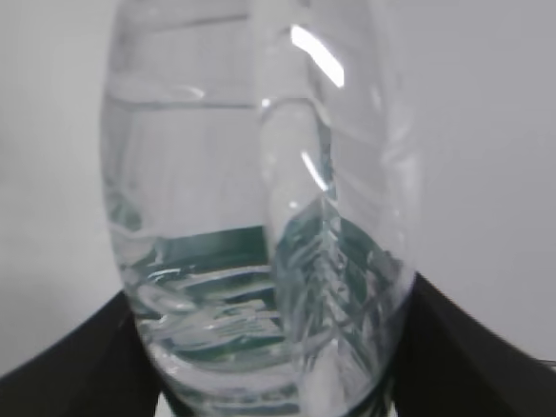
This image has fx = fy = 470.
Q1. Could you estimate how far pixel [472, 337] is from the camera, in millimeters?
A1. Close to 83 millimeters.

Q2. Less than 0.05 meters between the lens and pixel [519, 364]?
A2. no

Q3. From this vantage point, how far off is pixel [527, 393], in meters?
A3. Roughly 0.066 meters from the viewpoint.

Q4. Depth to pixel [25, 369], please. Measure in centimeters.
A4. Pixel [25, 369] sits about 7.5 centimeters away.

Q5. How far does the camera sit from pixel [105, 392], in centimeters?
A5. Around 7.2 centimeters.

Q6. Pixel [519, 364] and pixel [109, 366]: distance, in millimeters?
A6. 65 millimeters

